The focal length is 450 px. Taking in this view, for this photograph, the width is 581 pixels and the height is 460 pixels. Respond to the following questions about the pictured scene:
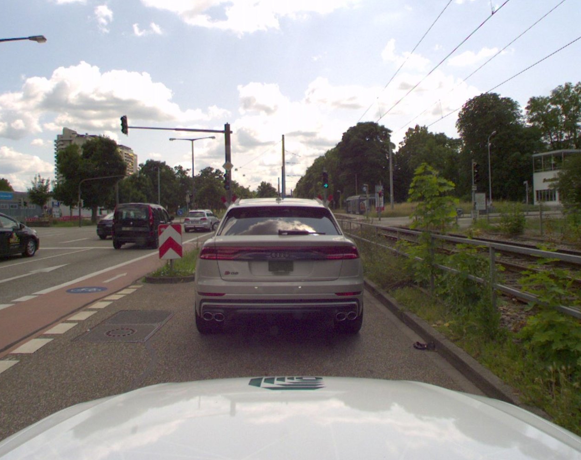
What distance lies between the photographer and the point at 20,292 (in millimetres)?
8422

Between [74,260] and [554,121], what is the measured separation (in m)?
74.9

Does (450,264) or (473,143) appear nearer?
(450,264)

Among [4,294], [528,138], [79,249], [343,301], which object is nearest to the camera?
[343,301]

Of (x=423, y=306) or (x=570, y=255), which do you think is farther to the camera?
(x=423, y=306)

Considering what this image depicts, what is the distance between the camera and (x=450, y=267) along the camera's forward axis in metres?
6.27

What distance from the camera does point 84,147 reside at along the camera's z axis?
61.8 metres

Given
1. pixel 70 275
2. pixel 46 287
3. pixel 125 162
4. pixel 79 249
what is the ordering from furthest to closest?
pixel 125 162 → pixel 79 249 → pixel 70 275 → pixel 46 287

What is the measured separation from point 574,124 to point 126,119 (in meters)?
68.2

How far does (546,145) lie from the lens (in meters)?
79.9

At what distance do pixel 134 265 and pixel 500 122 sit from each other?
226ft

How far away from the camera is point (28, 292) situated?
8422 millimetres

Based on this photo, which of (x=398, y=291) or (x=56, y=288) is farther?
(x=56, y=288)

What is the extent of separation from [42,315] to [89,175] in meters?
55.9

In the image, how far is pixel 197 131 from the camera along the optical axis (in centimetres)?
2220

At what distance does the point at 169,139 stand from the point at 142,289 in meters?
48.8

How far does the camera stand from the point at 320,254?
4834mm

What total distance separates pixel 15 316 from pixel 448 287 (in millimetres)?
6030

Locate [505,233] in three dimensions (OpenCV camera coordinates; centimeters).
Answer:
(936, 13, 2002)

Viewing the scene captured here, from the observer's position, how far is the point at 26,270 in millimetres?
11719

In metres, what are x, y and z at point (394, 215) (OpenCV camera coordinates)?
(11.63, -1.73, 51.30)

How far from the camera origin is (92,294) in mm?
8249

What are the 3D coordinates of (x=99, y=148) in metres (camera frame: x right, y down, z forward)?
(-25.33, -10.72, 58.50)
